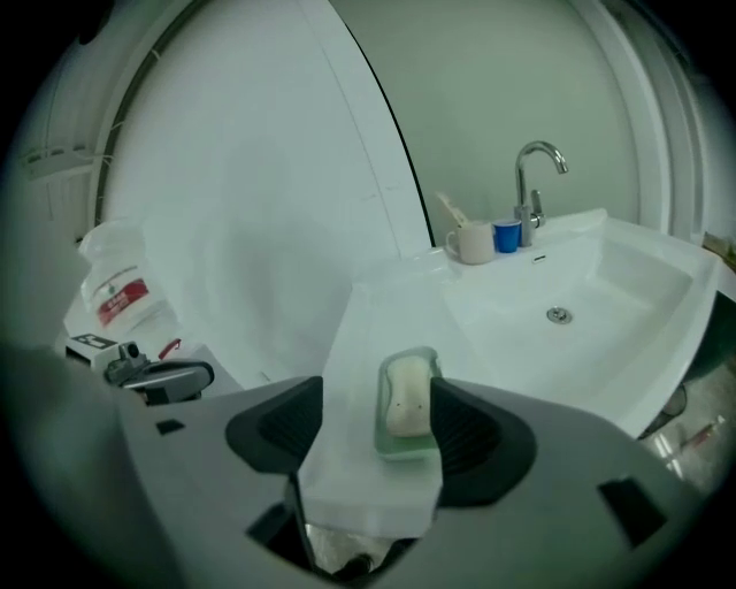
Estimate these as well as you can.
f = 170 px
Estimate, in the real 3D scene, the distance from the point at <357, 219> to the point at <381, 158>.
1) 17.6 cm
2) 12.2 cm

1

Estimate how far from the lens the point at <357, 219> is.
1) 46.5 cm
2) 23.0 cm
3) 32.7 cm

1

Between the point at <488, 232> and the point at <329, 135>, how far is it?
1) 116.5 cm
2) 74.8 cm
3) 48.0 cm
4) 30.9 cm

3

